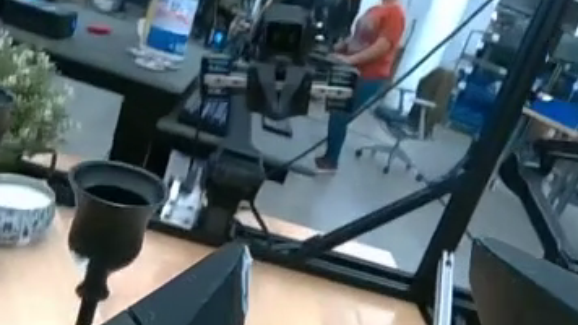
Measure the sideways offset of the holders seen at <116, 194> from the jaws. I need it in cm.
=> left by 7.4
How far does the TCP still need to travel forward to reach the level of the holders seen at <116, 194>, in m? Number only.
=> 0.066
